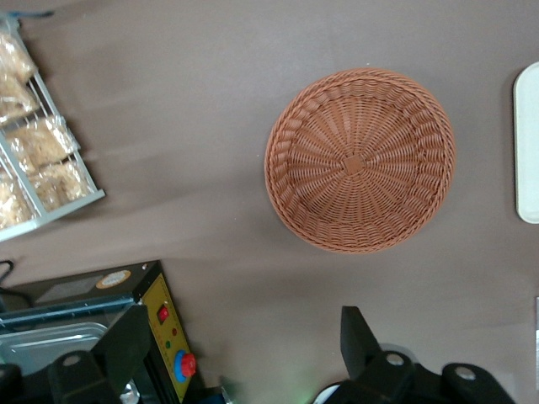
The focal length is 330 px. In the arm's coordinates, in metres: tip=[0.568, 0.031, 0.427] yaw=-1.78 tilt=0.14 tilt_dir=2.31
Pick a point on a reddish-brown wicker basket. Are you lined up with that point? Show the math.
Reddish-brown wicker basket: pixel (360, 153)
Spot straight below the gripper: (281, 173)
Error right in the picture ≈ 0.129 m
Error up in the picture ≈ 0.029 m
Picture right, in the arm's axes = (cos(yaw), sin(yaw)) = (cos(-1.78), sin(-1.78)) = (-0.208, -0.978)
Picture up, in the arm's axes = (-sin(yaw), cos(yaw)) = (0.978, -0.208)
Move = error right × picture right + error up × picture up = 0.129 × (-0.208, -0.978) + 0.029 × (0.978, -0.208) = (0.002, -0.132) m
New position = tip + move = (0.568, 0.031) + (0.002, -0.132) = (0.570, -0.101) m
Distance to move = √(0.002² + (-0.132)²) = 0.132 m
Lined up (within 0.02 m)? 0.132 ≥ 0.02, so no
